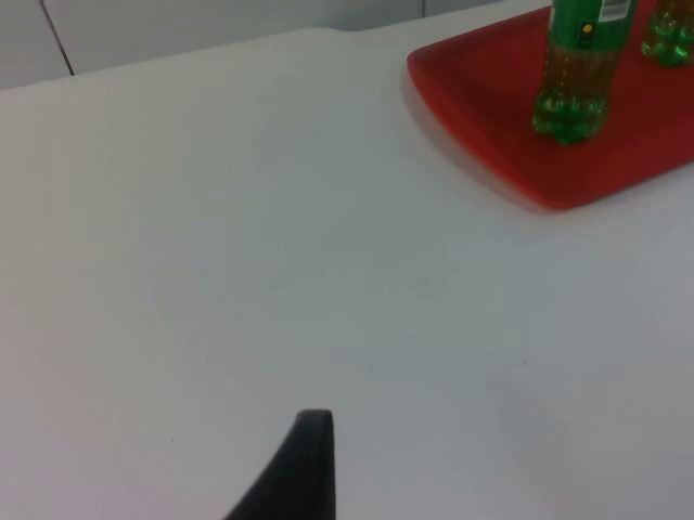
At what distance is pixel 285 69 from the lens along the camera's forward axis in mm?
691

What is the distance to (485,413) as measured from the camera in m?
0.427

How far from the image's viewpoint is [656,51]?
0.652m

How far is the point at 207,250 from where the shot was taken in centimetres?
53.1

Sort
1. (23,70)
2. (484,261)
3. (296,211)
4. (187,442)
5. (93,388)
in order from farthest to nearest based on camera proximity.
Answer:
1. (23,70)
2. (296,211)
3. (484,261)
4. (93,388)
5. (187,442)

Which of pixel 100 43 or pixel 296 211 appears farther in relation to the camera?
pixel 100 43

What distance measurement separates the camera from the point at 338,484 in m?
0.402

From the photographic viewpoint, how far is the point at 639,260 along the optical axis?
0.503 meters

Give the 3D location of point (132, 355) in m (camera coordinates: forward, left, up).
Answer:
(0.469, 0.153, -0.059)

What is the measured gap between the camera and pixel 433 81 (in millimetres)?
633

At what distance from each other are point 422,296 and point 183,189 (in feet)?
0.774

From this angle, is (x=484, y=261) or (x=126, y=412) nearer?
(x=126, y=412)

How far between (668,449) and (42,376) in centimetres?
40.9

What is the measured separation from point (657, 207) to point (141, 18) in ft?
1.705

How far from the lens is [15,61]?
67.1 centimetres

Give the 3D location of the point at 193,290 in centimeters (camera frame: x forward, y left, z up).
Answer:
(50.5, 12.0, -1.4)

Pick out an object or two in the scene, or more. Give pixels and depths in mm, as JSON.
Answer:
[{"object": "tray", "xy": [487, 120], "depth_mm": 608}, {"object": "capped bottle", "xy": [575, 77], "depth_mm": 533}]

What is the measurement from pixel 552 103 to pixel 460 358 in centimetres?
24.6
